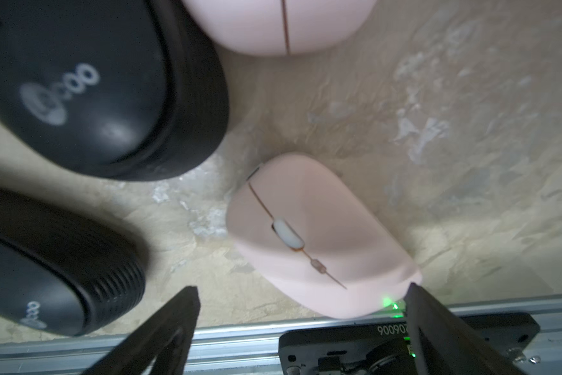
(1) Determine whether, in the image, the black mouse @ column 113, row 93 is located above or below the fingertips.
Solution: above
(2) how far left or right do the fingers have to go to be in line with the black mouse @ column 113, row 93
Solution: left: 48mm
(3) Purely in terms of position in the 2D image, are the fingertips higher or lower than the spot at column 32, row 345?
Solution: higher
